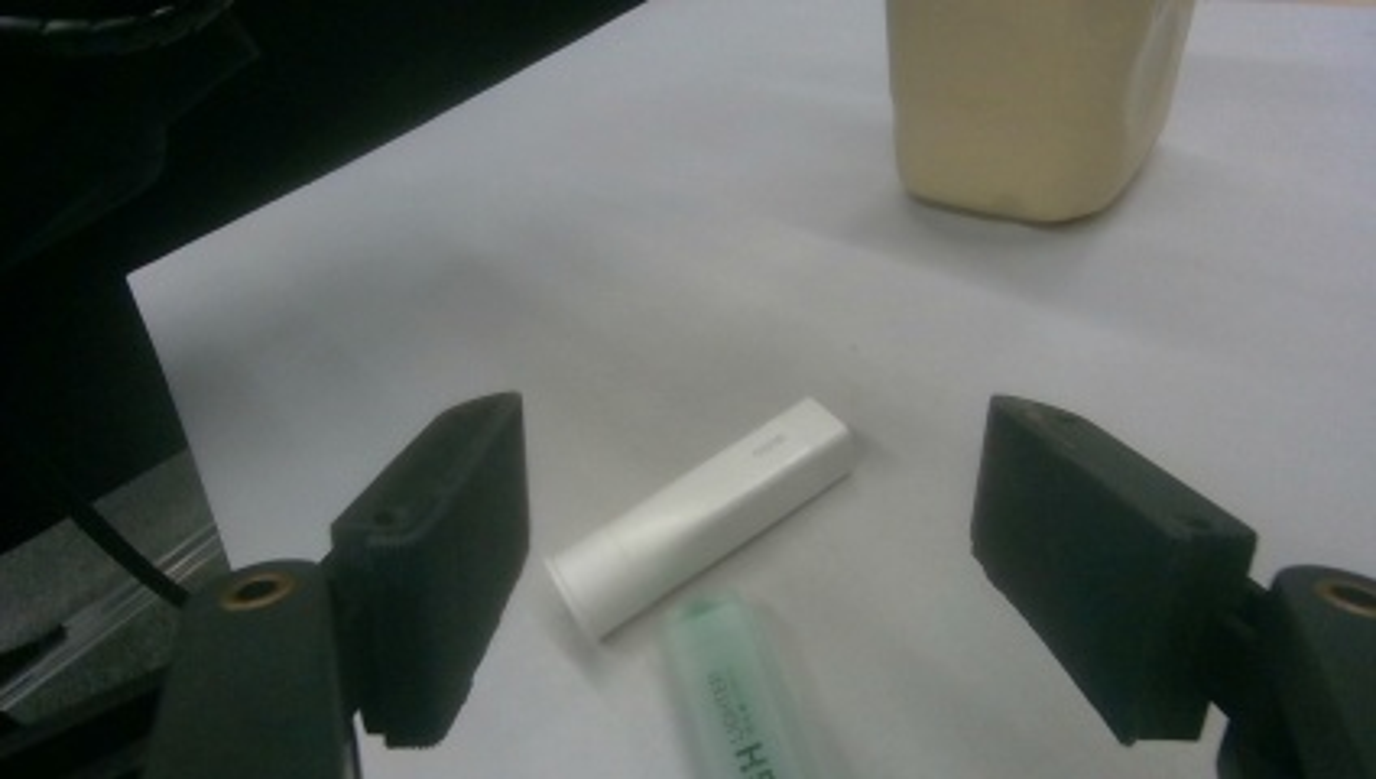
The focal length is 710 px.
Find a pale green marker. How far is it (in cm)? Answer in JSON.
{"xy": [728, 680], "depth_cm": 15.8}
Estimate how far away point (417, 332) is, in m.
0.319
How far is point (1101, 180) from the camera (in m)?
0.242
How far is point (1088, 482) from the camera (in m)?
0.077
